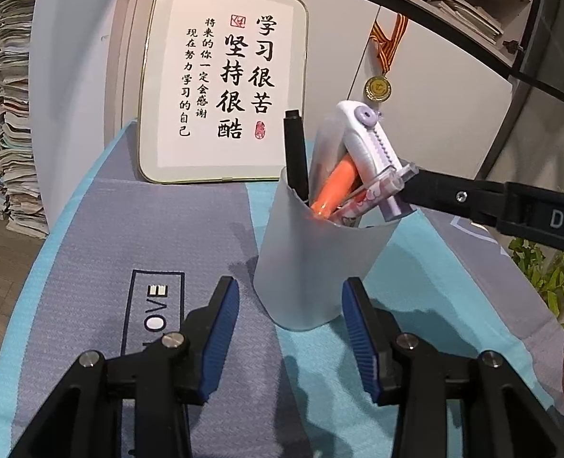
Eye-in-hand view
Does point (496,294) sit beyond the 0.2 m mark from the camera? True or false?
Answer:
True.
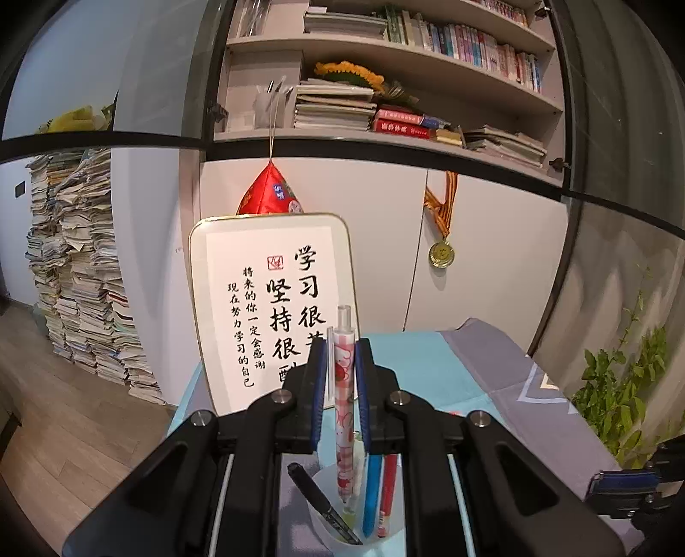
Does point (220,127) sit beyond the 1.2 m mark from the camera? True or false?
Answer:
False.
